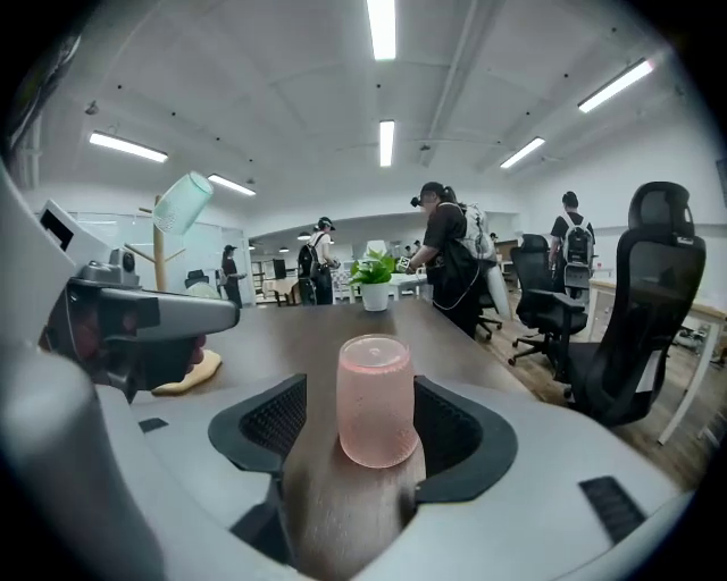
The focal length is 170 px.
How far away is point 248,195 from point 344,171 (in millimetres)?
2932

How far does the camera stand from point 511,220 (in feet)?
12.825

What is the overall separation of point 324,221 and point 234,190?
12.702ft

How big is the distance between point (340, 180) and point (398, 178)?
4.889ft

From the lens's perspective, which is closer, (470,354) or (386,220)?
(470,354)

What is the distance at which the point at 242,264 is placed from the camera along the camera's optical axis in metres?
4.395

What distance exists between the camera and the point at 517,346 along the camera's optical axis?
1.441 meters

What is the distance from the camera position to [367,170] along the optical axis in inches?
151.68

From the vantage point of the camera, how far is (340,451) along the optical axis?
126 millimetres

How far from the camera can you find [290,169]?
364.6 centimetres

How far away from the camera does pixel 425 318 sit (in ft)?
1.567

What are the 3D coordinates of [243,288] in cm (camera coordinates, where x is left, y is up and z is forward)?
(337.1, 11.1, 442.4)

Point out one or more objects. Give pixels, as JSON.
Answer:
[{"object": "pink cup", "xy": [375, 392]}]

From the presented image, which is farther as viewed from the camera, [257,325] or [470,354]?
[257,325]

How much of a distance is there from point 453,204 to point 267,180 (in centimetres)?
497.5

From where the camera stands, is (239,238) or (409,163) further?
(239,238)

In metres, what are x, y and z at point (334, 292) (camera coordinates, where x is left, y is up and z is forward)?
(0.557, 0.008, 3.688)

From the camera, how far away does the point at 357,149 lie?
3164mm
